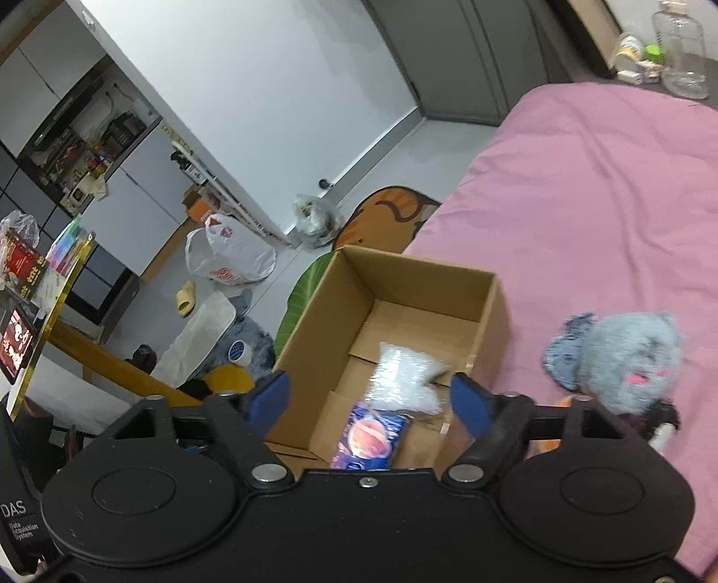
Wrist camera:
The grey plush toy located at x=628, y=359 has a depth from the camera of 174 mm.
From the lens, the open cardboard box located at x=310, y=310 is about 291 mm away.
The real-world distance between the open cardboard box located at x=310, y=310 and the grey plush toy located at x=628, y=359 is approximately 258 mm.
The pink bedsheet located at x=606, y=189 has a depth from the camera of 307 mm.
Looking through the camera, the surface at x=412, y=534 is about 42 mm away.
